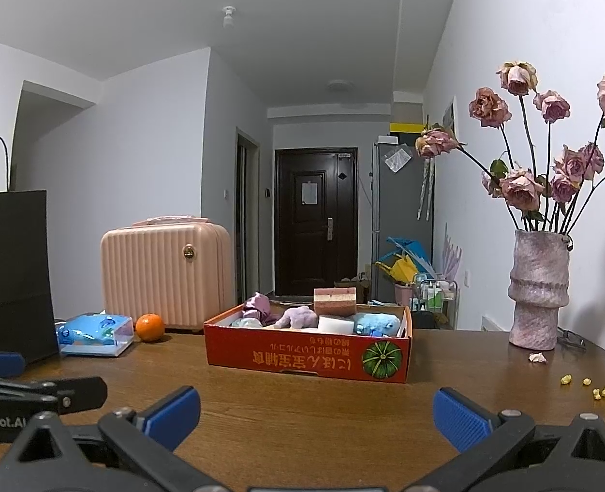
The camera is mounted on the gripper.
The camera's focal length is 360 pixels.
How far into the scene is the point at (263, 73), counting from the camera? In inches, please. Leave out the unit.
145.4
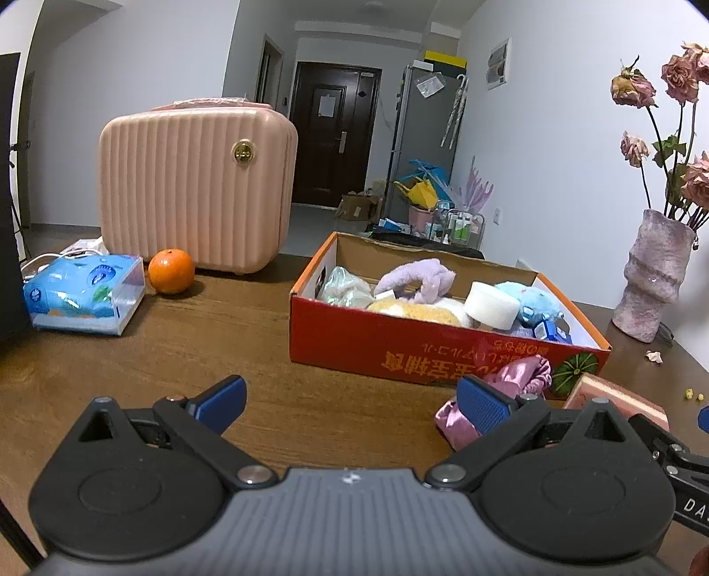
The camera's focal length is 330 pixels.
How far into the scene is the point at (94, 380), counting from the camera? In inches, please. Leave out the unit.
8.9
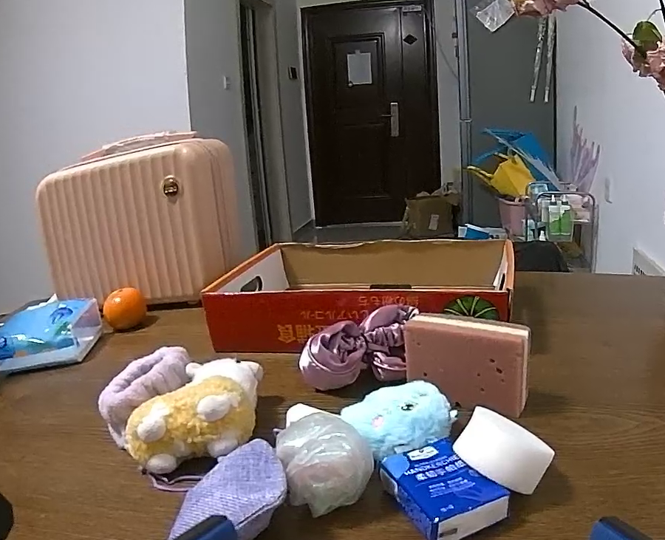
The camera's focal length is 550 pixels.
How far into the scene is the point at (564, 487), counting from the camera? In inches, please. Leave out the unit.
12.7
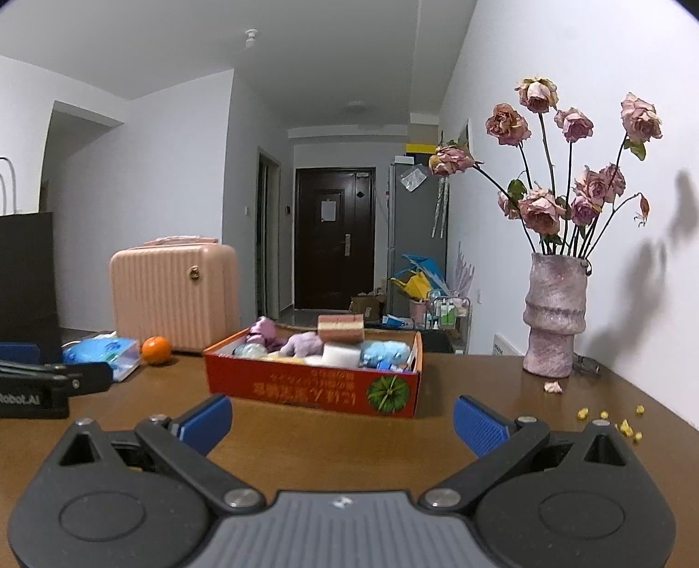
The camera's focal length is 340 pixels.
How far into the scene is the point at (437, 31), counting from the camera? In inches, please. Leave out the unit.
76.2
